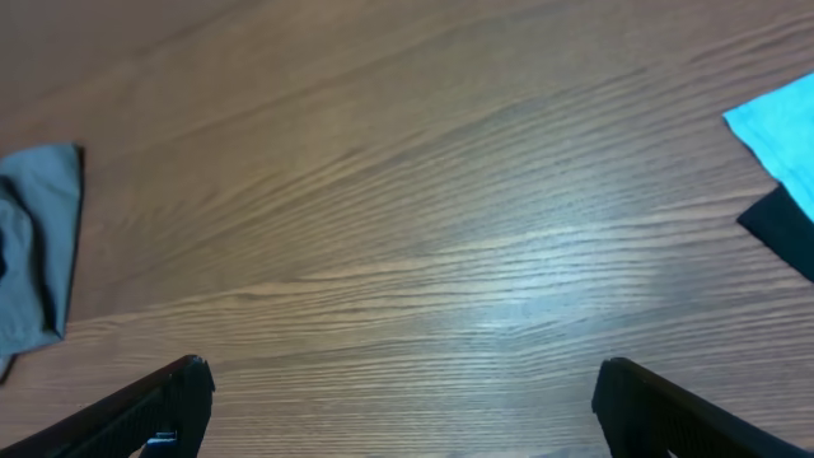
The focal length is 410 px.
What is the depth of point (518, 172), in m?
0.357
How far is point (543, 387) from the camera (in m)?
0.313
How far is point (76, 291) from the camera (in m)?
0.526
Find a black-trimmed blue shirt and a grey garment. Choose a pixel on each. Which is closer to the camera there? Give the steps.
Black-trimmed blue shirt: pixel (782, 127), depth: about 29.3 cm
Grey garment: pixel (38, 242), depth: about 53.1 cm
Comparison: 29.3 < 53.1
Closer: black-trimmed blue shirt
